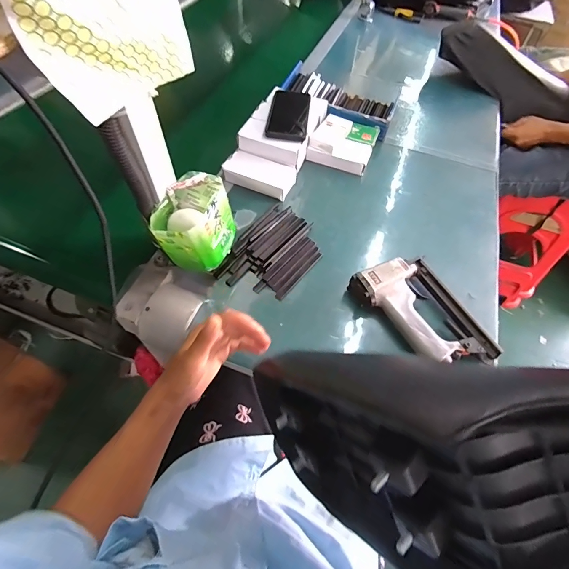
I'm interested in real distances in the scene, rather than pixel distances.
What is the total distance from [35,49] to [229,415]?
1.687ft

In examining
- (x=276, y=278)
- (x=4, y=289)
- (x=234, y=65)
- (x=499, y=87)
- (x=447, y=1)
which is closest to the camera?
(x=276, y=278)

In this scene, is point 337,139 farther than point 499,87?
No

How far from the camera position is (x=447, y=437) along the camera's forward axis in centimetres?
17.4

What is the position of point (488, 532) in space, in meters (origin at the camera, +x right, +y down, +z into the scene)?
(0.127, 0.152, 0.212)

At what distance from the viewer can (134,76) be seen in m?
0.315

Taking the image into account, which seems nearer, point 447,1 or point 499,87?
point 499,87

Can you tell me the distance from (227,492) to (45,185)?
0.845 m

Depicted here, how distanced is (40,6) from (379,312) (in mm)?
468

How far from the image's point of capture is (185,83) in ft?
5.522

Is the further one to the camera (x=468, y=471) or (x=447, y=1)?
(x=447, y=1)

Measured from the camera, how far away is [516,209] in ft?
3.408

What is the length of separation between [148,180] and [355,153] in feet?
1.407

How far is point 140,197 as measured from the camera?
0.417 metres

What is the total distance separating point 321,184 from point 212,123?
58.12 inches

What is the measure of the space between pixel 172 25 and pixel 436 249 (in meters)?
0.516

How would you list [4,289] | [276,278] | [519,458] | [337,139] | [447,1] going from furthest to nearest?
[447,1] → [4,289] → [337,139] → [276,278] → [519,458]

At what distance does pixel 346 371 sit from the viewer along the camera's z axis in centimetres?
31.4

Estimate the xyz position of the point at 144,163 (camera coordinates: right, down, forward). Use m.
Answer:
(-0.162, -0.143, 0.390)

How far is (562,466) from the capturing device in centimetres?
19.4

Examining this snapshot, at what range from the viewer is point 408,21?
1.156 metres

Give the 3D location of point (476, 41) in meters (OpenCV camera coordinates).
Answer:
(0.521, -0.656, 0.826)

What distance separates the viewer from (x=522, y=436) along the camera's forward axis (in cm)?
19.6
